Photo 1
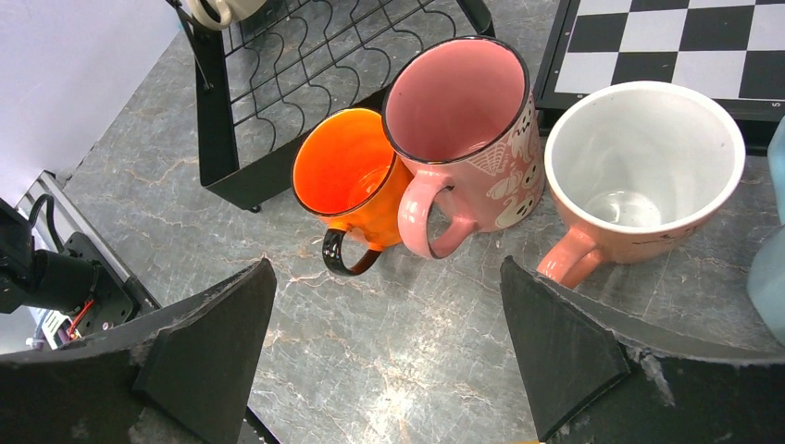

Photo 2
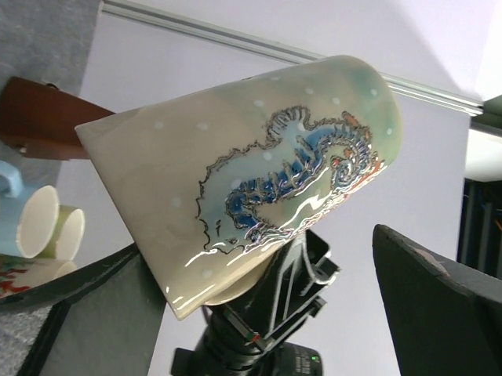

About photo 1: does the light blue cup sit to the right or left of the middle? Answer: right
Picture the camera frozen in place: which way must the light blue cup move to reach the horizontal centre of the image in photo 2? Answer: right
